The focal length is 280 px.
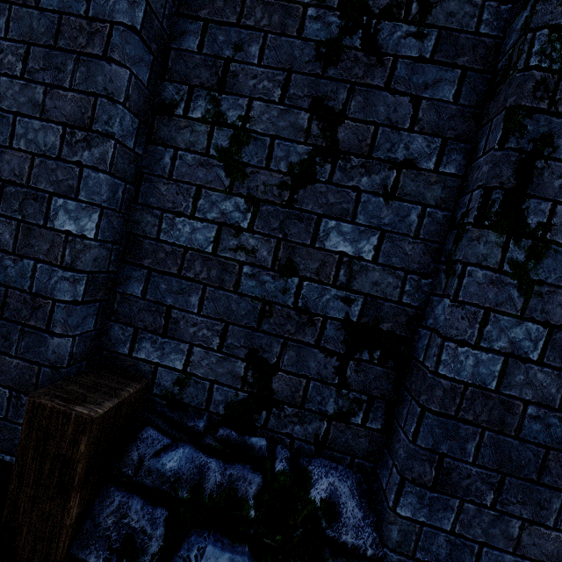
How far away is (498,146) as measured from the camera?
4.35 feet

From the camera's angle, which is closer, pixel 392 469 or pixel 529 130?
pixel 529 130

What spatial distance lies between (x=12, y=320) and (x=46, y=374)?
354 mm

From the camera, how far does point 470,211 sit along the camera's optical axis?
4.61 feet

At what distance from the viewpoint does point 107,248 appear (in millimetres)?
1678

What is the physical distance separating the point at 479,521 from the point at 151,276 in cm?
219

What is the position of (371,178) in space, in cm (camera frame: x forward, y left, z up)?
(164, -53, 60)

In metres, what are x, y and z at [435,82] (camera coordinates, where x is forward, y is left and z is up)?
(1.58, -0.87, 1.12)

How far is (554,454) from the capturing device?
4.33 feet

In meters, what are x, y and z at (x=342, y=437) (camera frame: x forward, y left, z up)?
(1.71, -0.37, -0.95)

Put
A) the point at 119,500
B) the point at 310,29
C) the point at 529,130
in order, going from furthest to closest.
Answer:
the point at 310,29, the point at 119,500, the point at 529,130

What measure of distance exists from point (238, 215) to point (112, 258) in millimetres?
827

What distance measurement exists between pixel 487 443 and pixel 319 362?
0.89m

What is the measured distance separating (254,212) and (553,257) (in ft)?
4.95

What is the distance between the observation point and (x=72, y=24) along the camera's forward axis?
1476 millimetres

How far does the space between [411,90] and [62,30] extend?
1.91 metres

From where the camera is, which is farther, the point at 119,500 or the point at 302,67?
the point at 302,67

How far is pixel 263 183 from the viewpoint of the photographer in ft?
5.57

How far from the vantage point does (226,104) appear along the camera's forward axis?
1702 mm

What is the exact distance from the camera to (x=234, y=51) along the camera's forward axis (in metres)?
1.69

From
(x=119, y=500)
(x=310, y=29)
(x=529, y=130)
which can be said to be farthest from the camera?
(x=310, y=29)

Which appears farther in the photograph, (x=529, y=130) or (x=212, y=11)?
(x=212, y=11)

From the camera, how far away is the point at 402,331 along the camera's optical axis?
5.41ft
